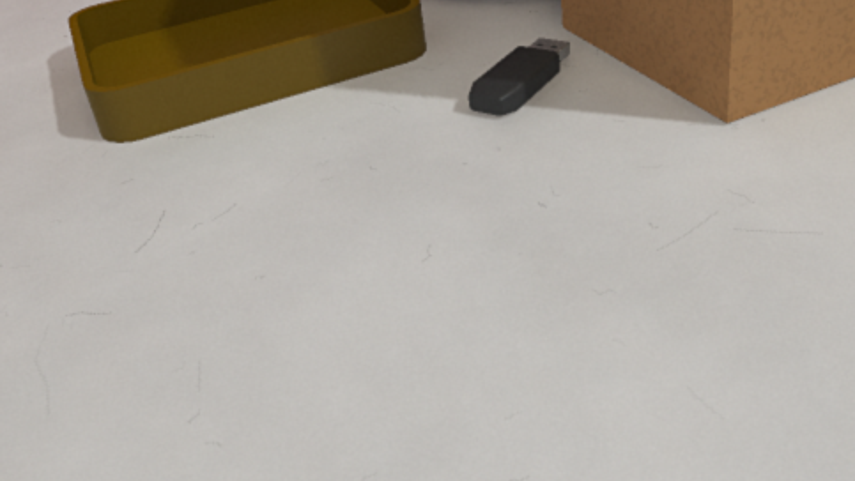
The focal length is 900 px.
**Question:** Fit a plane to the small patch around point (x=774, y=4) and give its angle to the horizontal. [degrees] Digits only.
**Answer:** 90

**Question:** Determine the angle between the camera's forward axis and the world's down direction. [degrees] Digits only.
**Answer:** 55

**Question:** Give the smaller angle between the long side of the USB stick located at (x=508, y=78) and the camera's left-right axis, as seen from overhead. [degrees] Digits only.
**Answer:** 56

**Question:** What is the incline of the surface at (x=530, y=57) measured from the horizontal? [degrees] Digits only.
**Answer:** 4

